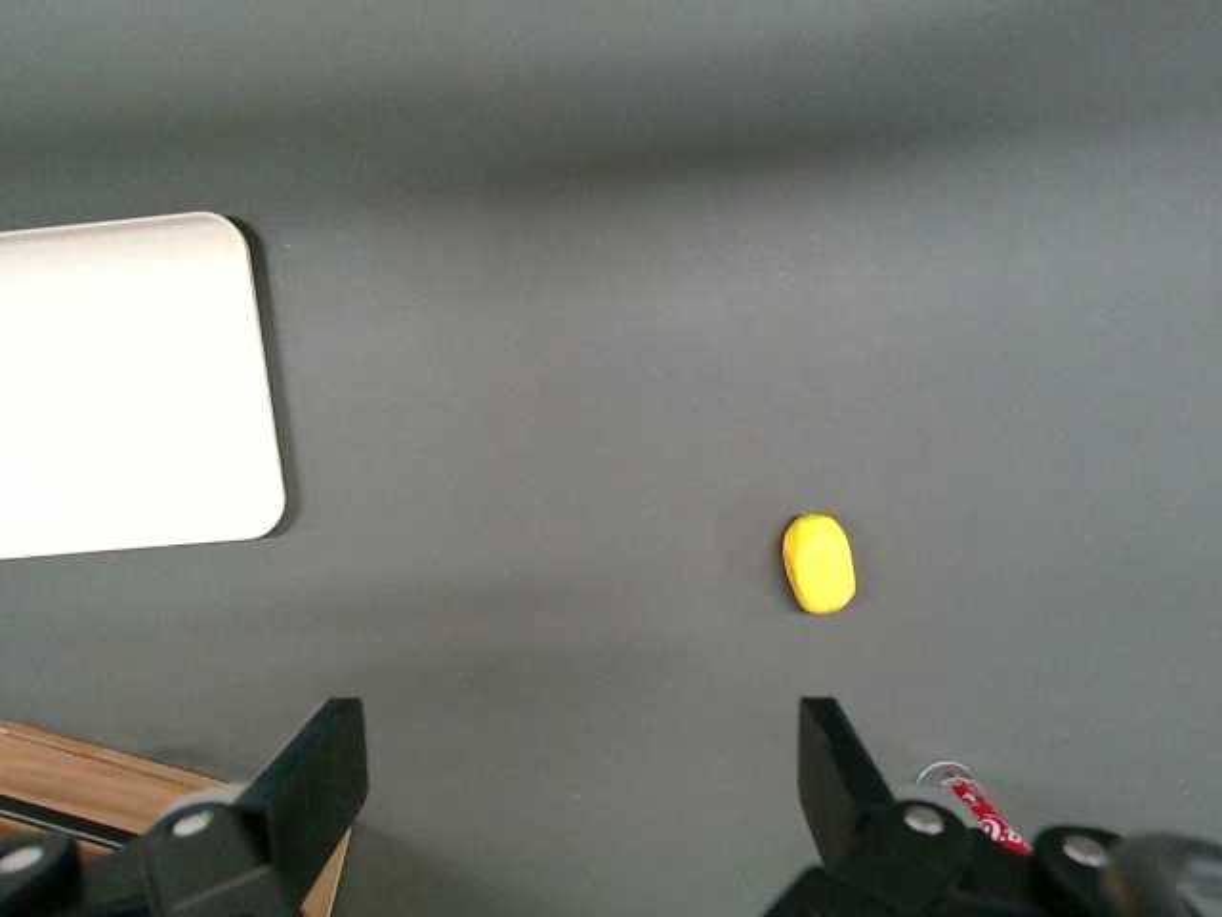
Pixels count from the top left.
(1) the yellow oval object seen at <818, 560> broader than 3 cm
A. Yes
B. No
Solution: A.
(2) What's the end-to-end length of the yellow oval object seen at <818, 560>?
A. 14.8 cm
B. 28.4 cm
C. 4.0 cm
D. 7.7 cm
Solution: D.
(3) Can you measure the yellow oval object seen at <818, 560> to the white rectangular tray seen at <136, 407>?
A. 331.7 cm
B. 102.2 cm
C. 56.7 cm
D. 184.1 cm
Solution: C.
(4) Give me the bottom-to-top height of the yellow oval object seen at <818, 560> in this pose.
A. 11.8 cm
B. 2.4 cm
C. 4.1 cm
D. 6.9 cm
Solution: C.
